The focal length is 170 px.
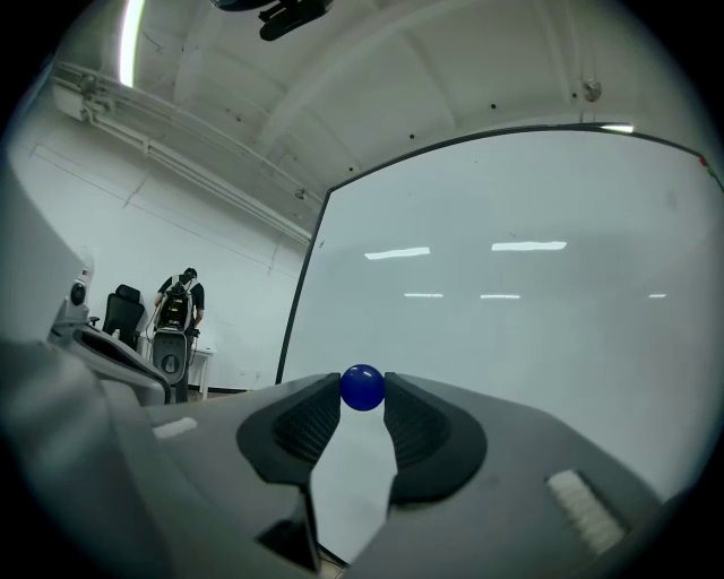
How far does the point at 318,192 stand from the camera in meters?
2.869

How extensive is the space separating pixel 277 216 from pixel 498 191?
268.1 centimetres

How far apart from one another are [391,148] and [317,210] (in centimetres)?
156.6

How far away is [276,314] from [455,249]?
2930 millimetres

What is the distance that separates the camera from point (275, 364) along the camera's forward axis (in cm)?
254.7

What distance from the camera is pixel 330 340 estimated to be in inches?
11.26

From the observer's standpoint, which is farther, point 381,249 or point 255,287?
point 255,287

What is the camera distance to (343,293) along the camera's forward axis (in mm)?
306

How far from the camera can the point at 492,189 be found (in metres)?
0.200

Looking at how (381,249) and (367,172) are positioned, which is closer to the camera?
(381,249)

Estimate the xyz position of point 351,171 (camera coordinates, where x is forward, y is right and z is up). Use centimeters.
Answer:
(236.9, -17.5, 184.9)

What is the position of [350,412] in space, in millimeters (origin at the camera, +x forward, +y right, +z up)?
(219, -18, -181)

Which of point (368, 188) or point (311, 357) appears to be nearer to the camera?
point (311, 357)

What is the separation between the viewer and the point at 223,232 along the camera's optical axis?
2104 millimetres

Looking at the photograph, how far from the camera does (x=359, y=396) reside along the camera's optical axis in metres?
0.102

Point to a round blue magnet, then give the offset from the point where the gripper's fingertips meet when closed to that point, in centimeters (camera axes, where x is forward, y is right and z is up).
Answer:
(362, 388), offset (-0.4, 0.7, -1.2)

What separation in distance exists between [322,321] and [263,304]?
105.32 inches

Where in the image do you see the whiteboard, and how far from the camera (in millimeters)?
(509,317), 151 millimeters

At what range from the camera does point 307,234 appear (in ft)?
8.507
